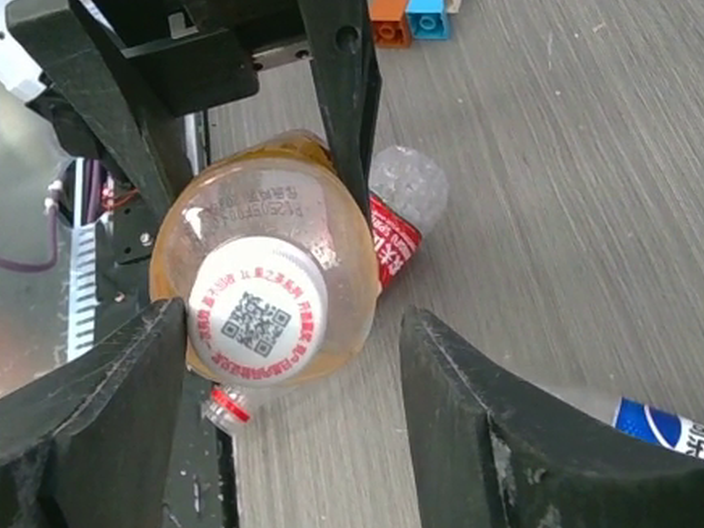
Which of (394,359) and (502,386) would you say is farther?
(394,359)

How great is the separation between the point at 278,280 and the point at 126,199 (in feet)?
1.640

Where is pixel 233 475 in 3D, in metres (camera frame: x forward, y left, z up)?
(0.482, 0.083, -0.146)

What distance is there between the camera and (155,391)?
117 millimetres

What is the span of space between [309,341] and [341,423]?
1.107 ft

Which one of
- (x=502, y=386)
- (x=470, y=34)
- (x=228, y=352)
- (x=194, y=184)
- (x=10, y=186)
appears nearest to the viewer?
(x=502, y=386)

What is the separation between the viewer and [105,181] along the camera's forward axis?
633 mm

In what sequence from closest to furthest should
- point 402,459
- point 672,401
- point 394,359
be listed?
1. point 672,401
2. point 402,459
3. point 394,359

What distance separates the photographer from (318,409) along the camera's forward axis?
47.9 cm

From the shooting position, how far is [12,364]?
56.8 cm

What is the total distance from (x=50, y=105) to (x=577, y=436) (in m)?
0.496

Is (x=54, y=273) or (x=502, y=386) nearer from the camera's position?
(x=502, y=386)

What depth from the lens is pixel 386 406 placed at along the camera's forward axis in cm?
46.8

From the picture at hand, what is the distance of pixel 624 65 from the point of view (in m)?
0.527

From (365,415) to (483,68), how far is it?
0.952 feet

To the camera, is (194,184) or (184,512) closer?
(194,184)

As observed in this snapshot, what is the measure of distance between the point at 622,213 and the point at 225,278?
39.4cm

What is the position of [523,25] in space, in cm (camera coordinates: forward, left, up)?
(57.0, -13.9, 19.4)

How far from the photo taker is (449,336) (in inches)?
4.72

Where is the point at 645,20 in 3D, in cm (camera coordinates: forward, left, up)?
(53.8, -22.2, 18.6)

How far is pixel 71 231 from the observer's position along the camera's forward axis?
24.19 inches

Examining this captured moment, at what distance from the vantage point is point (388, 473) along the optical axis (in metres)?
0.448

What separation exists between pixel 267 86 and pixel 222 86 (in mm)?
360
